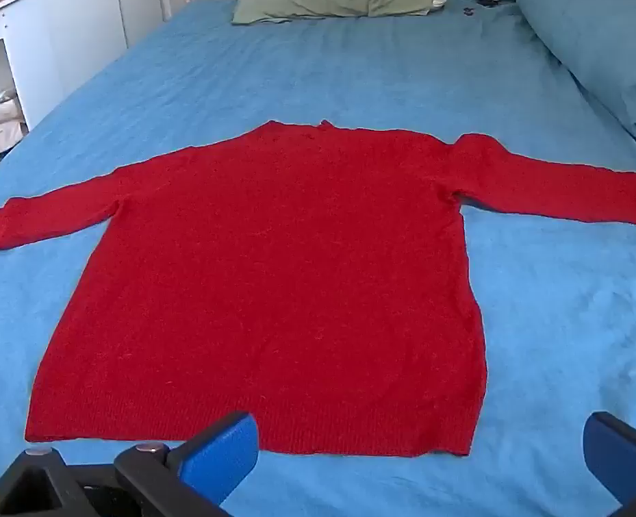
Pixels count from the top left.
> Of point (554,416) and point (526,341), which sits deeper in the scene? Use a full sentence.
When point (554,416) and point (526,341) are compared by camera distance, the farther is point (526,341).
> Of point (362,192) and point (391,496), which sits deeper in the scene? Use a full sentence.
When point (362,192) and point (391,496) are compared by camera distance, the farther is point (362,192).
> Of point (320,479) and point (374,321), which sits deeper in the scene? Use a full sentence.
When point (320,479) and point (374,321) are compared by camera distance, the farther is point (374,321).
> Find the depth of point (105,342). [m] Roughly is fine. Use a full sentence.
The scene depth at point (105,342) is 0.49 metres.
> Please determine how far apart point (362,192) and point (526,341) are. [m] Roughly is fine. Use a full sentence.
The direct distance between point (362,192) and point (526,341) works out to 0.31 metres.
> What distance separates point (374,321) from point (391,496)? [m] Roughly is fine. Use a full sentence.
A straight line from point (374,321) to point (391,496) would be 0.18 metres long.
